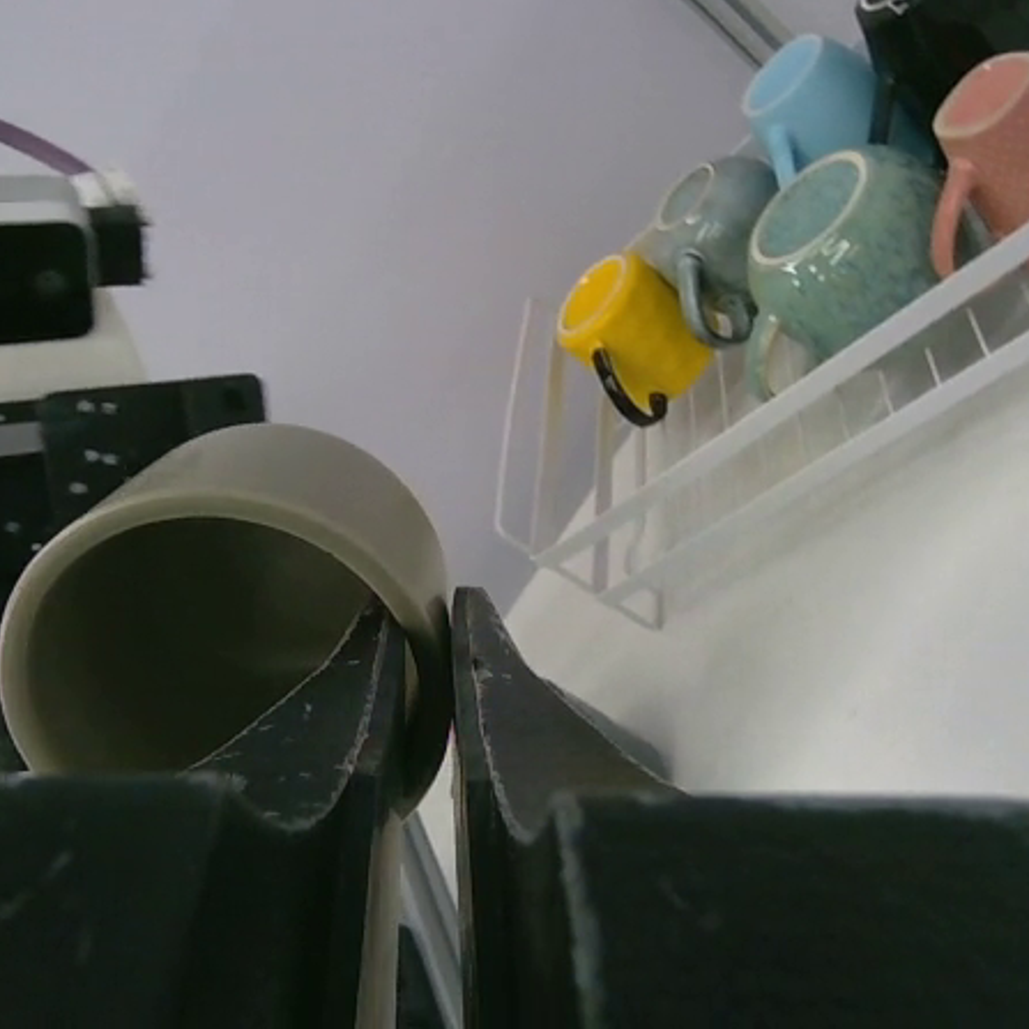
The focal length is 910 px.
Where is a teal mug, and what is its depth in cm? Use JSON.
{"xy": [694, 245], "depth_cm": 57.7}
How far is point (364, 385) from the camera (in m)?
0.759
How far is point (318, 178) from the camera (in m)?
0.707
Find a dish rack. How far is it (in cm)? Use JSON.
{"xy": [673, 489], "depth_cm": 49.5}
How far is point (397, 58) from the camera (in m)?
0.699
